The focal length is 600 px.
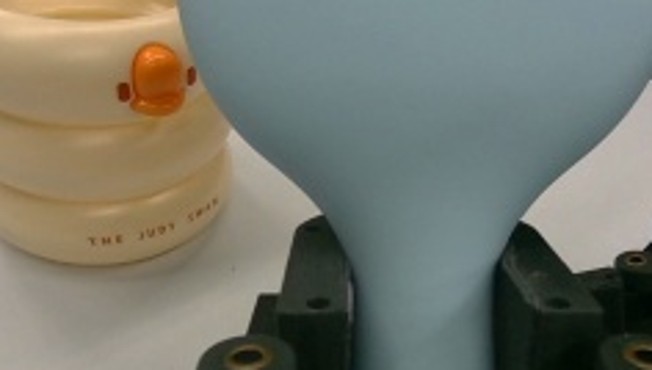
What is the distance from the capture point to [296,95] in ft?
0.270

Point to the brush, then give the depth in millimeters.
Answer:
[426,98], 79 millimeters

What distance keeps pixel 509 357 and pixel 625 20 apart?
4.7 cm

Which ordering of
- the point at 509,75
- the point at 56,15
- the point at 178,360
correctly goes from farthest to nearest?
the point at 56,15 → the point at 178,360 → the point at 509,75

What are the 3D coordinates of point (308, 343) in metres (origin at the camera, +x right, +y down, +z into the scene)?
(-0.002, 0.020, 0.075)

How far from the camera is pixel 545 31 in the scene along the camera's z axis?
0.076 meters

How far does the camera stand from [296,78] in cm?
8.1

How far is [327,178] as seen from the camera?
8.7 centimetres

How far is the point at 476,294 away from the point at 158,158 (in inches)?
6.18

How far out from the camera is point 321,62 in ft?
0.262

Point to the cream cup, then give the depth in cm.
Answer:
(73, 98), 18.8 cm

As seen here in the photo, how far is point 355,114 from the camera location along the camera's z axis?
8.1cm

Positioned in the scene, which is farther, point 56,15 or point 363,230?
point 56,15

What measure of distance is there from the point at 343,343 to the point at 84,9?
224 millimetres

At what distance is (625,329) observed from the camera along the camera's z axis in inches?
5.47

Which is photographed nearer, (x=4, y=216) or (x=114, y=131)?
(x=114, y=131)

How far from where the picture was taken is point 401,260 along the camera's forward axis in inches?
3.37

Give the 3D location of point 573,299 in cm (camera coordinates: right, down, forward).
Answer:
(3.2, 1.5, 7.4)
